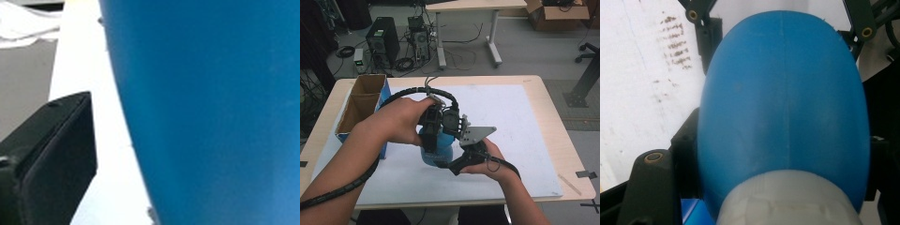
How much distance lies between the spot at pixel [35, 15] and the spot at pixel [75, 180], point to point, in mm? 1940 mm.
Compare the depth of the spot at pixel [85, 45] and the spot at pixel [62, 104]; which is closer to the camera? The spot at pixel [62, 104].
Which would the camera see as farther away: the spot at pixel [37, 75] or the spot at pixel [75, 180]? The spot at pixel [37, 75].
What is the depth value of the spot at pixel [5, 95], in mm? 1529 mm.
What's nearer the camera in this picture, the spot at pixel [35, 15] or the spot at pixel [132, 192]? The spot at pixel [132, 192].
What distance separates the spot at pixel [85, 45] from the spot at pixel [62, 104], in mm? 313 mm.
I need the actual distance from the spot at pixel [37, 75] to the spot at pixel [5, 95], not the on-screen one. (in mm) 157 mm.
